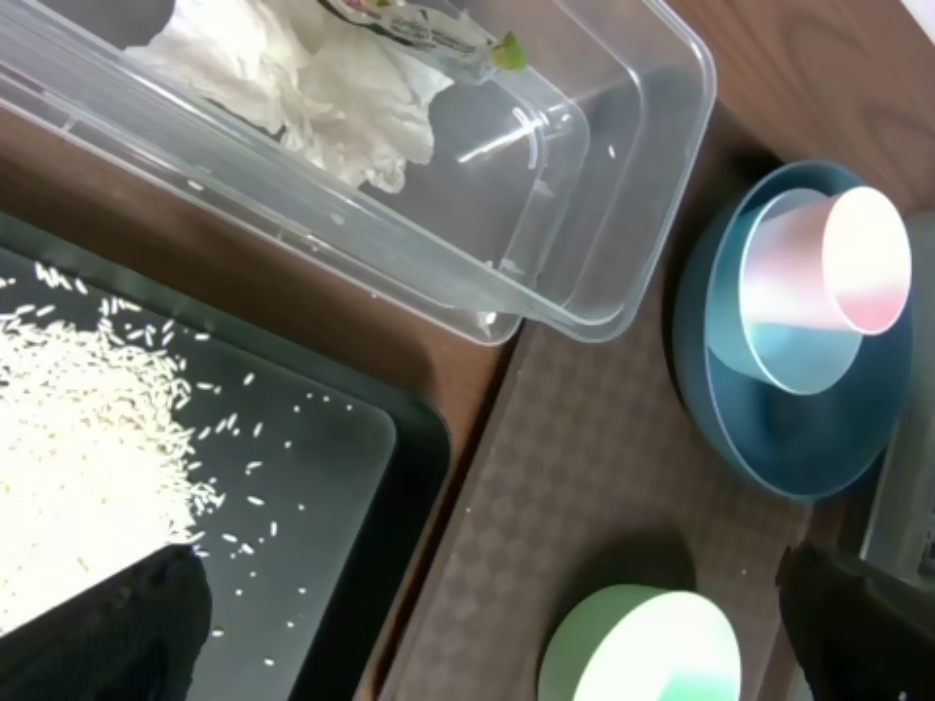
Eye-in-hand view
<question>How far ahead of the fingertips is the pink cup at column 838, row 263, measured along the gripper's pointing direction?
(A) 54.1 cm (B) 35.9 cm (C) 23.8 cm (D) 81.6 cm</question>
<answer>C</answer>
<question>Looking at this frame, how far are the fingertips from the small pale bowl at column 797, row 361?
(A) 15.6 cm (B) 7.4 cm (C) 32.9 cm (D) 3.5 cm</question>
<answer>C</answer>
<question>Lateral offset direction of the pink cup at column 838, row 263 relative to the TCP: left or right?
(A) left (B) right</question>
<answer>B</answer>
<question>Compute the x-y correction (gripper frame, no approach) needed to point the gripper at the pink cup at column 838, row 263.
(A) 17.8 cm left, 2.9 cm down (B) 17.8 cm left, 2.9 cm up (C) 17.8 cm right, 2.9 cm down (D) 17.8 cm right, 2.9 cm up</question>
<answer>C</answer>
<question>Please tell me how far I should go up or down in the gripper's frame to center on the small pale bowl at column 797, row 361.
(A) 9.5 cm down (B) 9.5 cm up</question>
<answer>A</answer>
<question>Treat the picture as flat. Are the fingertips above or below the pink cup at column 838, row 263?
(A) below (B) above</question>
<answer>A</answer>
